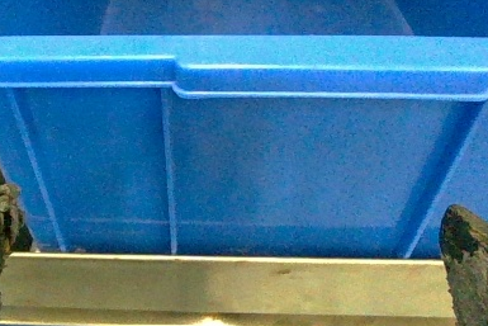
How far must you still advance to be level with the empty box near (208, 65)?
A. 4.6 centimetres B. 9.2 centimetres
B
